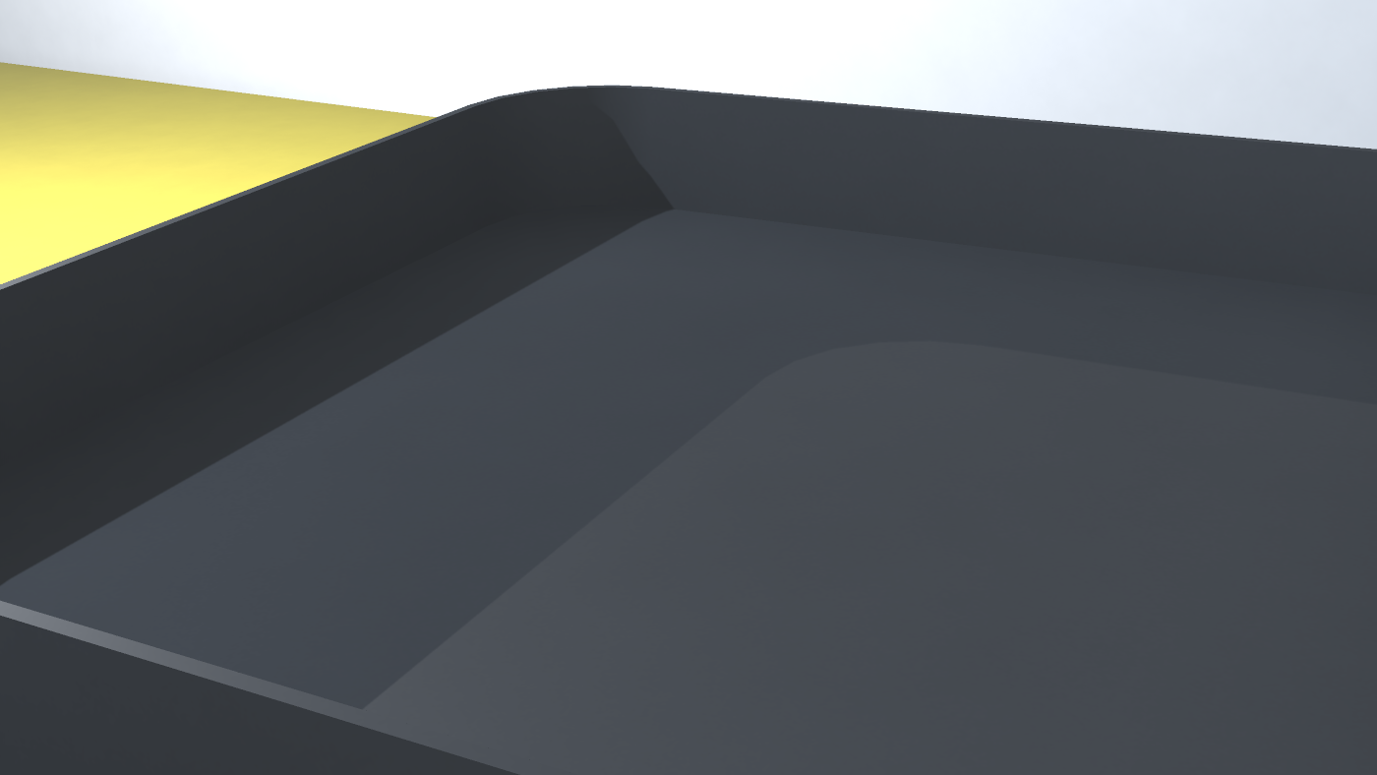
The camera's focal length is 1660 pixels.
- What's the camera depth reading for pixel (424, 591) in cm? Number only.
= 22.1
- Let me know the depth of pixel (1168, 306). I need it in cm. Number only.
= 31.2
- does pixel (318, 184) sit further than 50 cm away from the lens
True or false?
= false
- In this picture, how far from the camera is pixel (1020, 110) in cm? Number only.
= 244.0
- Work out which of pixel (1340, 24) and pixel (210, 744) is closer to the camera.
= pixel (210, 744)
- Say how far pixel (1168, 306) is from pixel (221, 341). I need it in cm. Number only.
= 17.6
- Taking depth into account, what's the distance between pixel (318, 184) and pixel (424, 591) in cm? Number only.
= 12.4
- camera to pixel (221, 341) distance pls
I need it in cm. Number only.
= 30.2
